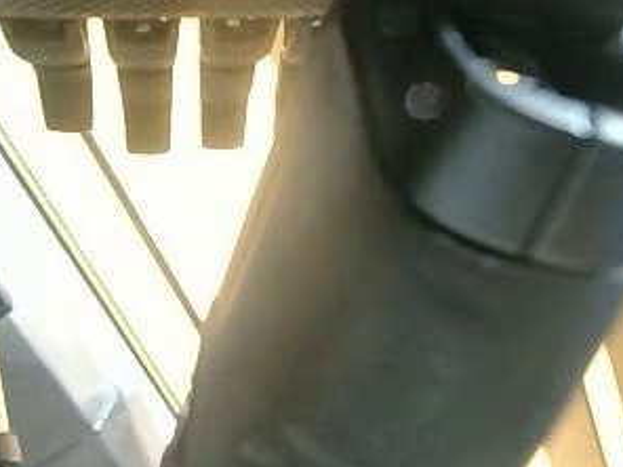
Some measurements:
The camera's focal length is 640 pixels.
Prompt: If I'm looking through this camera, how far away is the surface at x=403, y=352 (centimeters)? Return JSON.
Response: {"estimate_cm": 5.9}

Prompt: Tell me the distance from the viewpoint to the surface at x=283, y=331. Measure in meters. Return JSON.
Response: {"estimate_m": 0.063}

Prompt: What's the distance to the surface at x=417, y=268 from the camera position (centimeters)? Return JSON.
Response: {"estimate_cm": 5.5}

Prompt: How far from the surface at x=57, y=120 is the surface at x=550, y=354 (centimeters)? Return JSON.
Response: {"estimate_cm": 11.2}

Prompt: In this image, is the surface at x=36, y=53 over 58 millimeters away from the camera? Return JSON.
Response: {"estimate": true}

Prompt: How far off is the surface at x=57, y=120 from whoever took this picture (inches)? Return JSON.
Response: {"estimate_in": 5.3}

